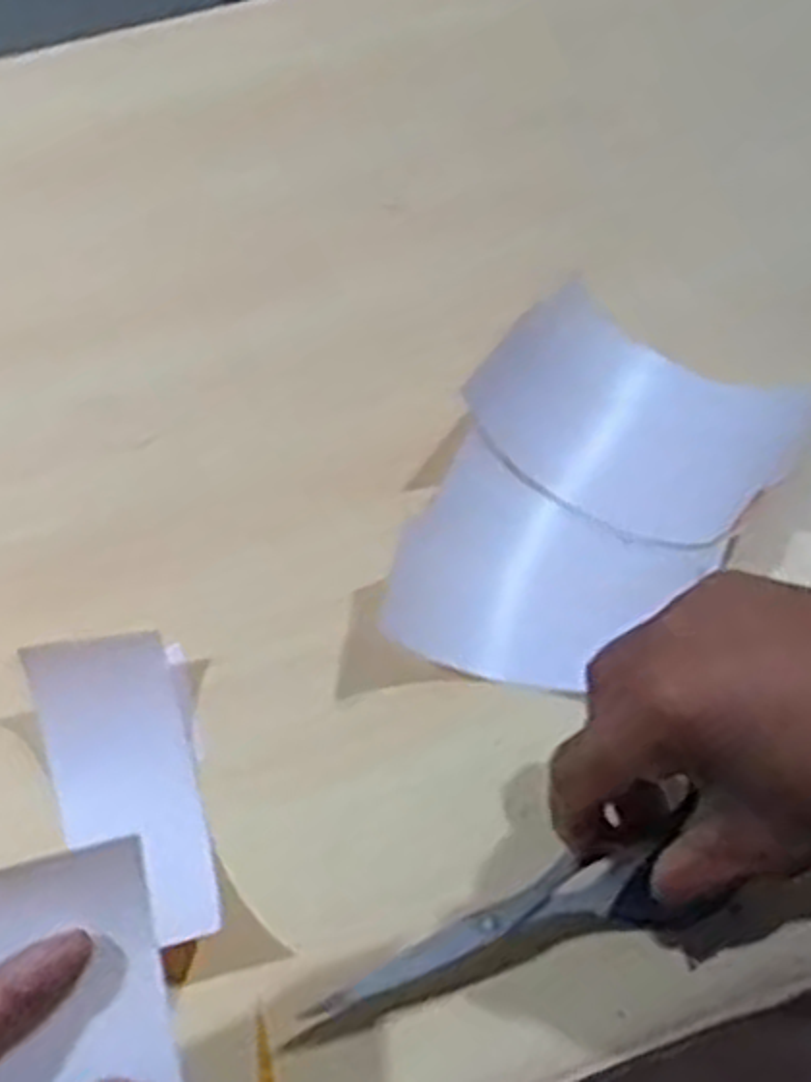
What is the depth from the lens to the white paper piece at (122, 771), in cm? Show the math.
Edges: (94, 638), (170, 946)
True size parallel to the image plane: about 11.2 cm
Size in pixels = sqrt((170 - 94)^2 + (946 - 638)^2) = 317 px
Focal length: about 1300 px
Distance from the camera = focal length * true size / size in pixels = 1300 * 11.2 / 317 = 45.9 cm
